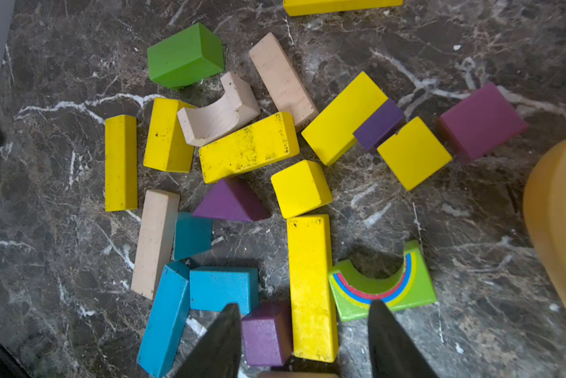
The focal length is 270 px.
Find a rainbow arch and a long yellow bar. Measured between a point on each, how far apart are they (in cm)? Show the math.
Rainbow arch: pixel (381, 286), depth: about 16.8 cm
Long yellow bar: pixel (312, 286), depth: about 18.6 cm
Gap across the image: about 4.4 cm
Depth gap = 18.6 - 16.8 = 1.8 cm
Total distance = sqrt(gap across the image^2 + depth gap^2) = sqrt(4.4^2 + 1.8^2) = 4.8 cm
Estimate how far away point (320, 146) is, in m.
0.192
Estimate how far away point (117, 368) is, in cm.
26.9
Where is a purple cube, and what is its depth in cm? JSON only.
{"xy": [266, 334], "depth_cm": 18.1}
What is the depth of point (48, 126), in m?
0.342
